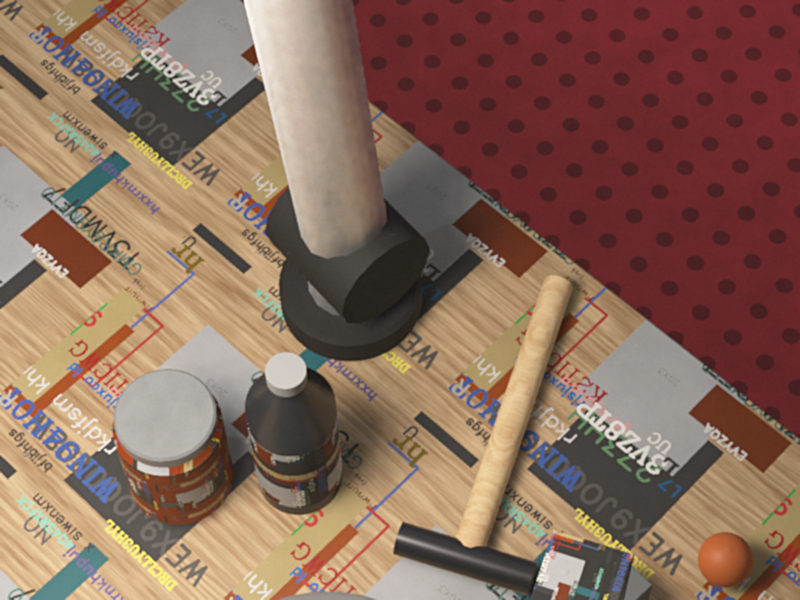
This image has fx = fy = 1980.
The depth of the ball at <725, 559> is 1.52 metres.
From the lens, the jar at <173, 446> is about 1.48 metres away.
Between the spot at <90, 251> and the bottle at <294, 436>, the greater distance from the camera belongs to the spot at <90, 251>.
